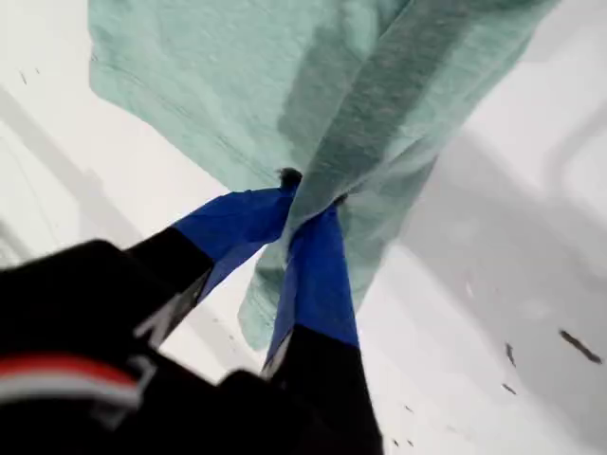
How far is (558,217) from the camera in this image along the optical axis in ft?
0.45

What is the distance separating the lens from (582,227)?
13.3 centimetres

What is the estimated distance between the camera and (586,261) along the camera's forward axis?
0.14m

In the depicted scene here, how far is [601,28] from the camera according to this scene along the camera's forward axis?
112 millimetres

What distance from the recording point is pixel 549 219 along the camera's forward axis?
137 mm
